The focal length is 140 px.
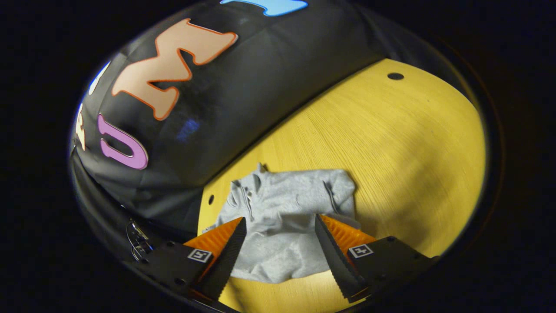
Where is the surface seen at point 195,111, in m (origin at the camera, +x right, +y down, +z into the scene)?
(-0.230, -0.152, 0.315)

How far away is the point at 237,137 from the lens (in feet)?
1.370

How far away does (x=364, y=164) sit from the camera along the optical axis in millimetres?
218

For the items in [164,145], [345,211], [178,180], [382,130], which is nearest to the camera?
[345,211]

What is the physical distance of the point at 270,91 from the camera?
325 millimetres

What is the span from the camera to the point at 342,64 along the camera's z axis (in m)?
0.279

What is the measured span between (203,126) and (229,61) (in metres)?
0.219

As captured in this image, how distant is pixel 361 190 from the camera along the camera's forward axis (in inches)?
7.84

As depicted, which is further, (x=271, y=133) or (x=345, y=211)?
(x=271, y=133)

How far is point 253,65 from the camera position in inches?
10.38

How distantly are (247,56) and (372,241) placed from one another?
420mm

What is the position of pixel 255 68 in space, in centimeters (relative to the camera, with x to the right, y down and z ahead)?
(-5.7, -25.4, 27.2)

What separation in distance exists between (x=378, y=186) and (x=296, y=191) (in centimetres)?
15.5

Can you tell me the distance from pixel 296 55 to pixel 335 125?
0.231m

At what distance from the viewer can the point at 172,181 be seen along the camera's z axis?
472 millimetres

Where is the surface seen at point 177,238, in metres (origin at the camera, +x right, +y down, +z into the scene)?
(-0.653, 0.570, 0.576)

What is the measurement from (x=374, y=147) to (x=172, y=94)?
498 millimetres

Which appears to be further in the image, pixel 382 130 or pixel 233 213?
pixel 233 213

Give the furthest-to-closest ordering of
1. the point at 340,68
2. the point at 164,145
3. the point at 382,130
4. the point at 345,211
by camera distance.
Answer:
the point at 164,145, the point at 340,68, the point at 382,130, the point at 345,211

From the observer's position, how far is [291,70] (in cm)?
28.6

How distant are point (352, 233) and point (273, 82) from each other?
0.372 m

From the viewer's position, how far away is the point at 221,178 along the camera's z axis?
587 mm

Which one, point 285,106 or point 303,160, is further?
point 285,106
